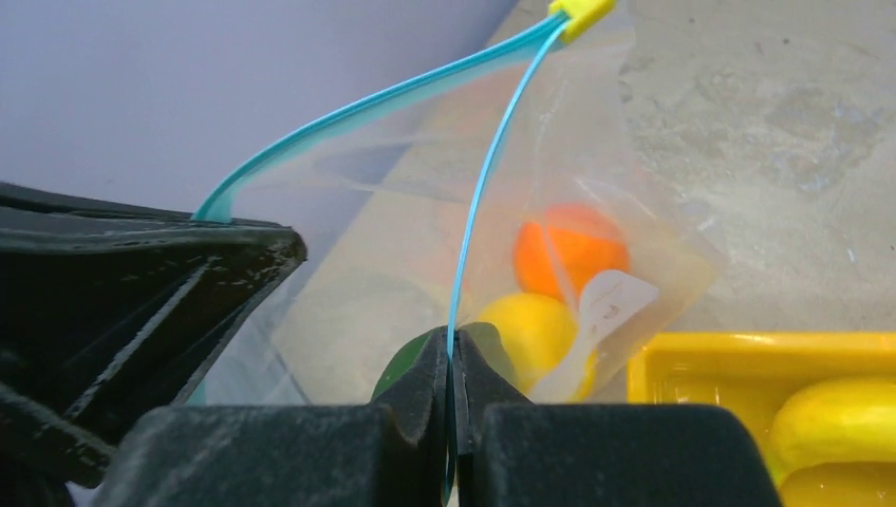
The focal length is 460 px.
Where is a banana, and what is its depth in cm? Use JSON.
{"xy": [835, 419], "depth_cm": 22.4}
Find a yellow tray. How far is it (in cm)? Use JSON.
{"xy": [739, 372], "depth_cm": 28.4}
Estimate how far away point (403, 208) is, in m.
0.528
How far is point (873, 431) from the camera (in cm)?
21.4
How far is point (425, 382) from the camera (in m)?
0.094
